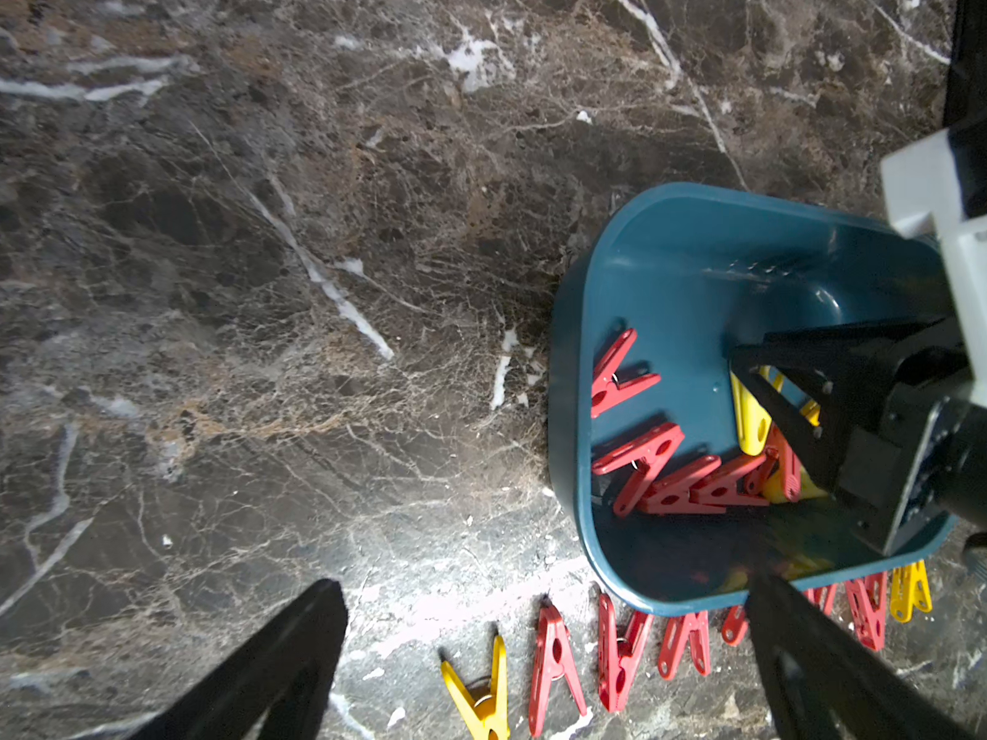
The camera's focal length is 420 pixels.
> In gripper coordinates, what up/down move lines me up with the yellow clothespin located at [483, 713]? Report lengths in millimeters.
Move the gripper 142 millimeters down.
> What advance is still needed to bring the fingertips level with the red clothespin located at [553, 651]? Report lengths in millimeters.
64 millimeters or so.
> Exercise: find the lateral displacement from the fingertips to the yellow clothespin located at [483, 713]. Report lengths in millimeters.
27 millimeters to the left, more or less.
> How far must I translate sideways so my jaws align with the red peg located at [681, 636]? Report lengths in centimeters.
Close to 7.9 centimeters to the right.
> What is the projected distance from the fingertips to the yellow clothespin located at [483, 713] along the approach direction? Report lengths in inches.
1.7 inches along the approach axis.
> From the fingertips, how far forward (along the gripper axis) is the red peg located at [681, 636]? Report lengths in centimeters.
About 8.0 centimeters along the axis.
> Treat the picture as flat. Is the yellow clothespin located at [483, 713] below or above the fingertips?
In the picture, the yellow clothespin located at [483, 713] is below the fingertips.
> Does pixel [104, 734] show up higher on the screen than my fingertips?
No.
